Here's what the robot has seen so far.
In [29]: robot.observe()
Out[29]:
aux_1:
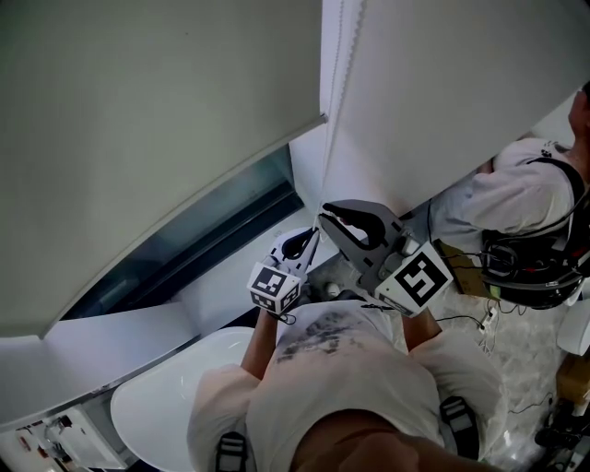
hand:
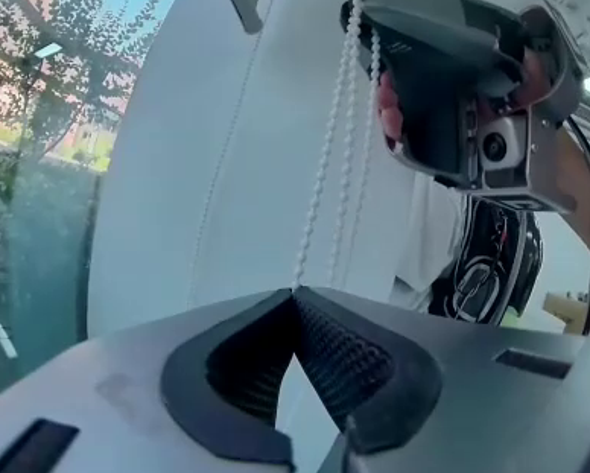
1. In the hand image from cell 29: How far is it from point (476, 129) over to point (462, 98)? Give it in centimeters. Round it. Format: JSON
{"value_cm": 2}
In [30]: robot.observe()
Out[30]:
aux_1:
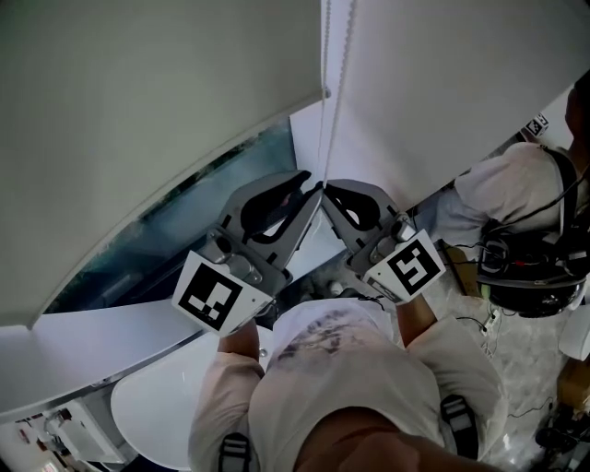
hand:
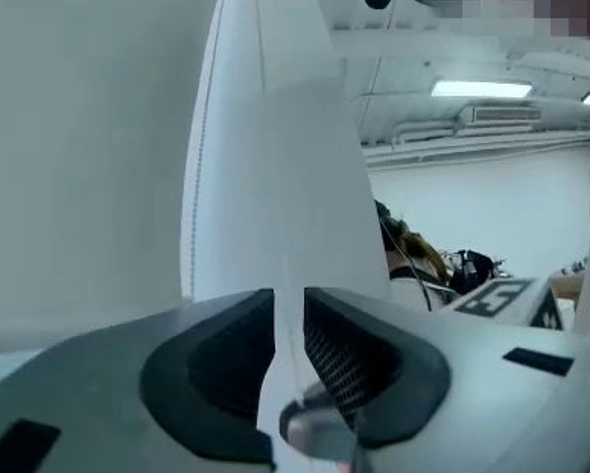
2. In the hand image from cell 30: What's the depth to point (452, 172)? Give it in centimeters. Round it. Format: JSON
{"value_cm": 268}
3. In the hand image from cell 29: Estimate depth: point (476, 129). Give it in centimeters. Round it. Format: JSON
{"value_cm": 11}
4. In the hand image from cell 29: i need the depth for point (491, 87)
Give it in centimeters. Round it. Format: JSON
{"value_cm": 9}
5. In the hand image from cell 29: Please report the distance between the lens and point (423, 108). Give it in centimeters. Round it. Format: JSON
{"value_cm": 11}
